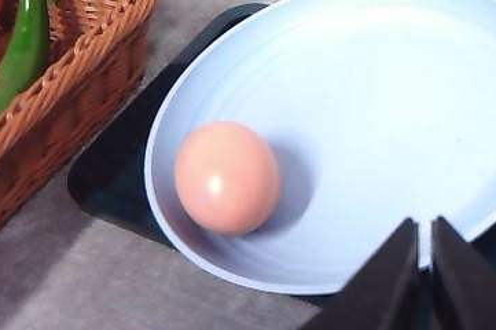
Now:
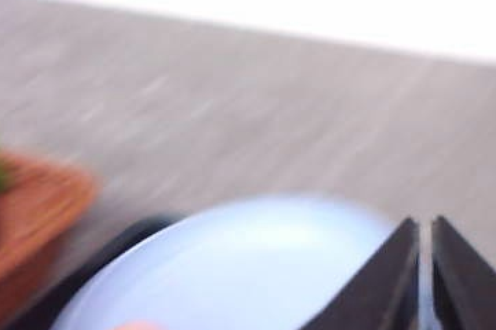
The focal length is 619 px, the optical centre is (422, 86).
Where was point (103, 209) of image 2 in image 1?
[188, 3]
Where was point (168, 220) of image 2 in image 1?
[256, 9]
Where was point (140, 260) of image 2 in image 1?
[228, 53]
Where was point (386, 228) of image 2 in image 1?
out of view
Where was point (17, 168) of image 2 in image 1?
out of view
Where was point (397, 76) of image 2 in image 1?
out of view
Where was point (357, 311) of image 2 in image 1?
on the gripper
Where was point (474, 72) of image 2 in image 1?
out of view
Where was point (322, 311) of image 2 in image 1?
on the gripper
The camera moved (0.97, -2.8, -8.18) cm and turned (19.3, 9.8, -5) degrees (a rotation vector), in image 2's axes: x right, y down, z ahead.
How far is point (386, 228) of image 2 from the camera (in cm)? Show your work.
In image 1: out of view, so can't triangulate
Depth by eye ≈ 46.5 cm
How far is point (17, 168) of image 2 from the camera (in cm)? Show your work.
In image 1: out of view, so can't triangulate
Depth by eye ≈ 41.8 cm
